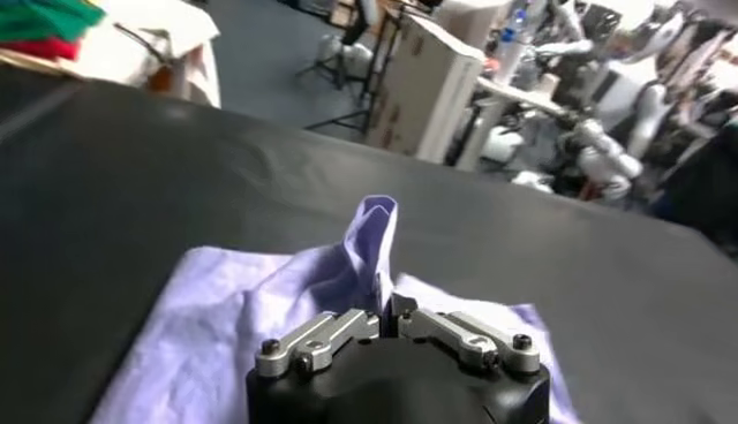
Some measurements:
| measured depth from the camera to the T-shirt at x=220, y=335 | 25.9 cm. |
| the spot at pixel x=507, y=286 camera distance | 44.6 cm. |
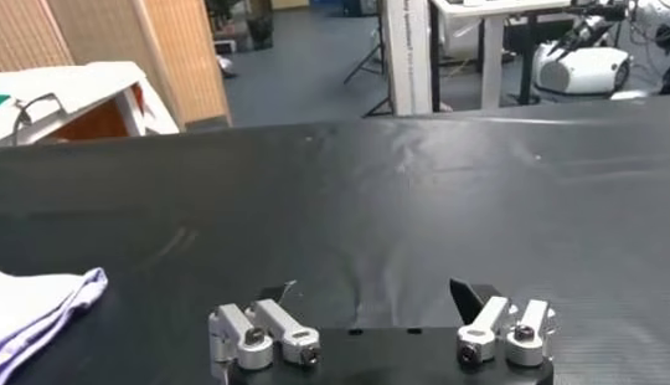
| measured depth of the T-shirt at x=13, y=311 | 30.9 cm. |
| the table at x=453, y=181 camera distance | 41.5 cm. |
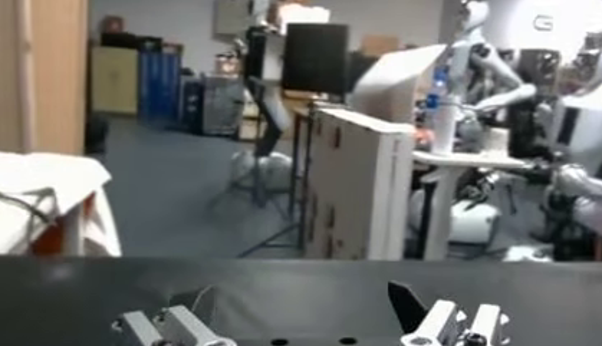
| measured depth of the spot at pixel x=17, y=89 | 182.2 cm. |
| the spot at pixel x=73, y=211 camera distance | 106.9 cm. |
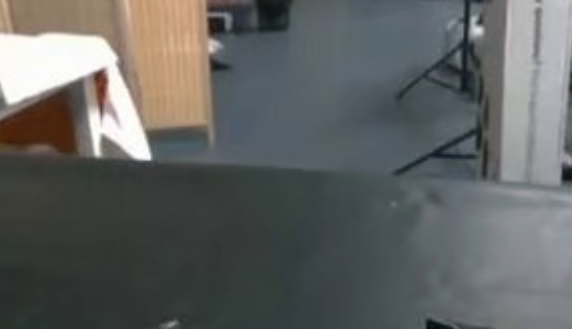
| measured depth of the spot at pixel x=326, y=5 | 581.3 cm. |
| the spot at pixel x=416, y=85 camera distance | 349.7 cm. |
